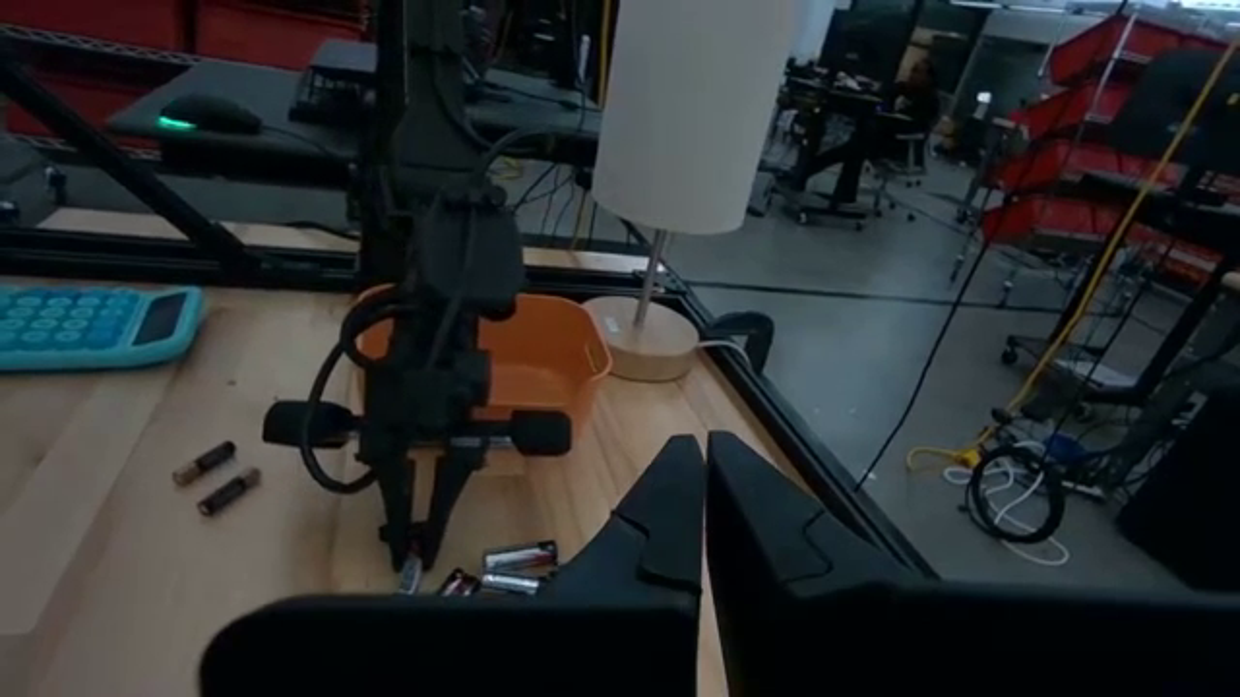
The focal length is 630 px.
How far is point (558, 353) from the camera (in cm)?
61.7
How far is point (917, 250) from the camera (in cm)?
465.5
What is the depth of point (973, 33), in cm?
458.6
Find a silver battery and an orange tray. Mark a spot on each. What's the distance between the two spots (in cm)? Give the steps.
Silver battery: at (535, 554), depth ≈ 42.3 cm
Orange tray: at (545, 345), depth ≈ 62.1 cm
Difference across the image ≈ 14.4 cm
Depth difference = 62.1 − 42.3 = 19.8 cm
Distance = √(difference across the image² + depth difference²) = √(14.4² + 19.8²) = 24.5 cm
